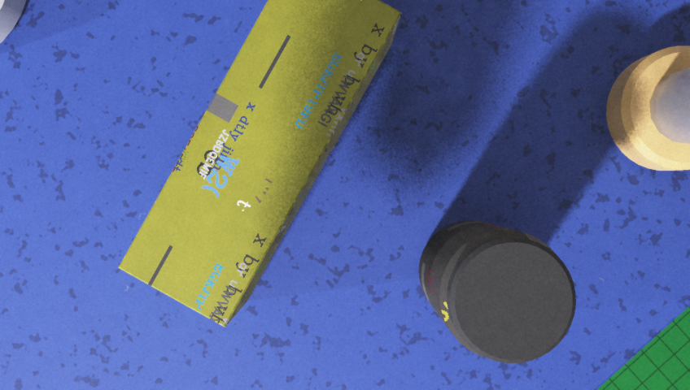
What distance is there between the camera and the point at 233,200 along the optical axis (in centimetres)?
41.3

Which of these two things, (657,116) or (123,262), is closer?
(123,262)

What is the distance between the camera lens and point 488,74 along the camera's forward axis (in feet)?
1.67

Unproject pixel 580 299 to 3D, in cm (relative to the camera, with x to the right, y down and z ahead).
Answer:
(14.1, 6.3, 51.1)

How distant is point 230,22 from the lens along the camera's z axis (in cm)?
50.9

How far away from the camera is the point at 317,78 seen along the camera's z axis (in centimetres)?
41.3

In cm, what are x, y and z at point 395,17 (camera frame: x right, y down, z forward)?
(2.4, -8.6, 41.2)

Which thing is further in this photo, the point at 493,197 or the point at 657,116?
the point at 493,197

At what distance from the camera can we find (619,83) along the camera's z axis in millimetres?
492

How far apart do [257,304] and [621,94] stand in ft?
0.80

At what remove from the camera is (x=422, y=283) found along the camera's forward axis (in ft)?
1.58

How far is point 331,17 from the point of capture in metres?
0.41

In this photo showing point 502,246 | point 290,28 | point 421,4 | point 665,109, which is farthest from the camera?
point 421,4

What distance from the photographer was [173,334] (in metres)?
0.51

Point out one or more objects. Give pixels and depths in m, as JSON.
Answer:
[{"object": "jar", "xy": [498, 290], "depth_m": 0.373}]

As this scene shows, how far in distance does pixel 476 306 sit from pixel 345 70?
5.10 inches

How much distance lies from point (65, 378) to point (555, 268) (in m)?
0.30
